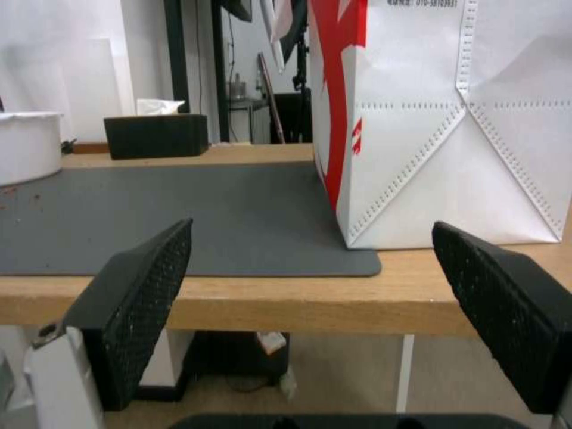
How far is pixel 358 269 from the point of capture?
0.227 m

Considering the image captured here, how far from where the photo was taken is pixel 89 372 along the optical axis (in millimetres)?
66

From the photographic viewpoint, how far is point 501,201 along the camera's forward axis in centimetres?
24.7

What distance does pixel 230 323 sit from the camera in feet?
0.675

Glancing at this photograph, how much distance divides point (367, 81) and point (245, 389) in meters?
1.133

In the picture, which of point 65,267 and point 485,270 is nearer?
point 485,270

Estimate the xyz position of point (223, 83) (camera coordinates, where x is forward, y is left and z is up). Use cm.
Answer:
(146.1, 33.0, 51.4)

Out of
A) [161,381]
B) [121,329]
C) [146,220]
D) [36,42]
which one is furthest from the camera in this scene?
[161,381]

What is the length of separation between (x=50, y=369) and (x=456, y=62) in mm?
271

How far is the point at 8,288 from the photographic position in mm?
229

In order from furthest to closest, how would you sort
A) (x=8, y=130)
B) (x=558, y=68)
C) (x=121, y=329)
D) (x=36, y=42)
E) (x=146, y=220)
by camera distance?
(x=36, y=42) > (x=8, y=130) > (x=146, y=220) > (x=558, y=68) > (x=121, y=329)

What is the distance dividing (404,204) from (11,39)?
1124 mm

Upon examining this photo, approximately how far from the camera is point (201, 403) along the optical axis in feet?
3.631

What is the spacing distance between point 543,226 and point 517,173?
46 millimetres

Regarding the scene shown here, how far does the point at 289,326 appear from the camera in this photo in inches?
7.90

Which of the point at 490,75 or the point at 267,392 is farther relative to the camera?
the point at 267,392

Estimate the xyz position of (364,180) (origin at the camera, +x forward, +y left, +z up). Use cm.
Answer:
(23.9, -6.4, 2.3)

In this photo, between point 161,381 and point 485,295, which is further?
point 161,381

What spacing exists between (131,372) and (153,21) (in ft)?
3.551

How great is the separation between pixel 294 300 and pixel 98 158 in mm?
764

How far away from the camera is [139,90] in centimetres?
87.3

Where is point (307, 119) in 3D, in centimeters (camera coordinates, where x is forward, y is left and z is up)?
(217.7, -14.7, 55.5)

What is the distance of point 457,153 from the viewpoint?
23.7 centimetres
